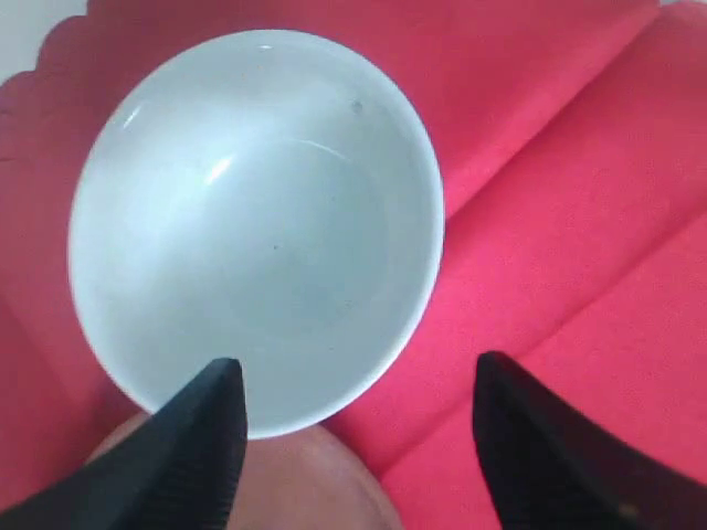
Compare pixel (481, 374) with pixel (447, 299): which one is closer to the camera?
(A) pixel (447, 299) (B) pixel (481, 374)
B

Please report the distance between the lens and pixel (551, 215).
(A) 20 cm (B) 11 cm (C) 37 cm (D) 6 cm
A

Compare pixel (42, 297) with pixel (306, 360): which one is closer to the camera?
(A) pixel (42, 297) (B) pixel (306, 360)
B

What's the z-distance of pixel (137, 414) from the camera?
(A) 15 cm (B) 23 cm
B

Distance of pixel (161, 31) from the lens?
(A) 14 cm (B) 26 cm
B

